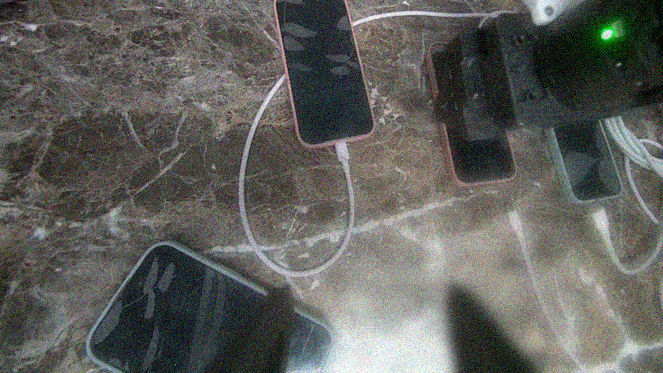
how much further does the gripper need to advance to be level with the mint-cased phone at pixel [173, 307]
around 5.4 centimetres
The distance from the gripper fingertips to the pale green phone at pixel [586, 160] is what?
around 31.4 centimetres
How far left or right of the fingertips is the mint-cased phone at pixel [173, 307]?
left by 13.5 centimetres
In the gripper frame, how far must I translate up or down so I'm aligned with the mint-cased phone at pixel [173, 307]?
down by 8.7 centimetres
